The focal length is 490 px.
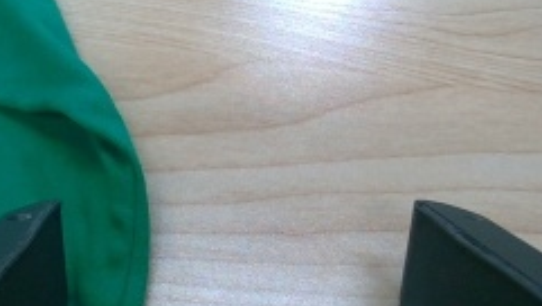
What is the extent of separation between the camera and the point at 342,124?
133mm

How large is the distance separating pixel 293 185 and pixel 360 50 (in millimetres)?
52

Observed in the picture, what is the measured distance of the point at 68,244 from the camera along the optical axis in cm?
10.4

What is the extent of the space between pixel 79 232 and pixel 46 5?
0.250 feet

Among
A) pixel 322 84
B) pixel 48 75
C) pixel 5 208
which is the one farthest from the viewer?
pixel 322 84

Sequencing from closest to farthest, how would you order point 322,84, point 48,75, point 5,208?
point 5,208, point 48,75, point 322,84

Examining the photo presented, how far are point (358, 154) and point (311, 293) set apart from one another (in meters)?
0.040

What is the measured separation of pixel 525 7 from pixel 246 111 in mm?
97

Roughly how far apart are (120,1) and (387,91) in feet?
0.280

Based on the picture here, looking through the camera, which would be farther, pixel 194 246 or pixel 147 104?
pixel 147 104

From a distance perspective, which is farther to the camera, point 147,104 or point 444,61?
point 444,61

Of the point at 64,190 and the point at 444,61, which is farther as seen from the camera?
the point at 444,61

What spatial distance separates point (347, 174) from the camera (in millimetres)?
125

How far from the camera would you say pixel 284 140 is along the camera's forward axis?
128 millimetres

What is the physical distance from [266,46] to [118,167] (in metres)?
0.059

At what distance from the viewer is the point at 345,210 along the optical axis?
119 mm

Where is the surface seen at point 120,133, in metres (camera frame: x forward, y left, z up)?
(0.118, 0.037, 0.005)

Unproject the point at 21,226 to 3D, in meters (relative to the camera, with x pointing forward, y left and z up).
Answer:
(0.074, 0.041, -0.012)

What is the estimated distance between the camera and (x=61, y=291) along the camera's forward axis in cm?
8.8

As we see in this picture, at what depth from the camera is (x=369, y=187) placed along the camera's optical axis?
12.3 cm

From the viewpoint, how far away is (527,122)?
141 mm

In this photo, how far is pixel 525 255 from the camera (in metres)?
0.075

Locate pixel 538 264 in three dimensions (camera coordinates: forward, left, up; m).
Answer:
(0.072, -0.036, -0.016)
